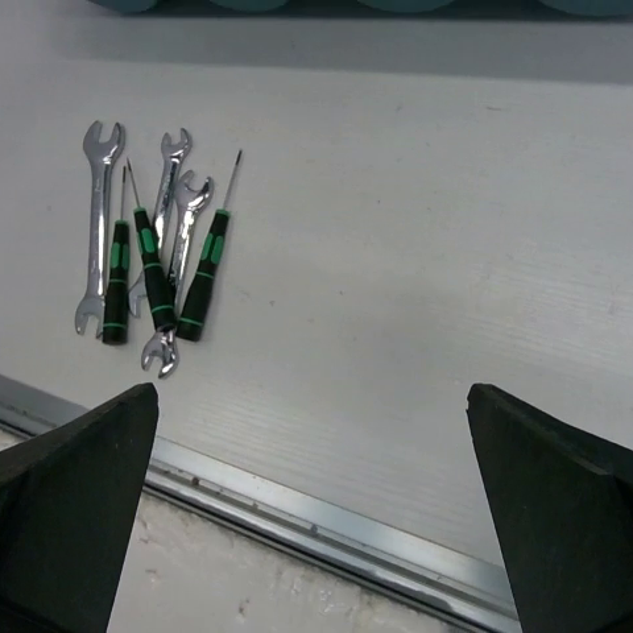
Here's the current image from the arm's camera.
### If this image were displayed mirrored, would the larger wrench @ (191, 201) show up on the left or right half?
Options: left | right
right

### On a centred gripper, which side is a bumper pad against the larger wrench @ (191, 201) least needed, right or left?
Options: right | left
right

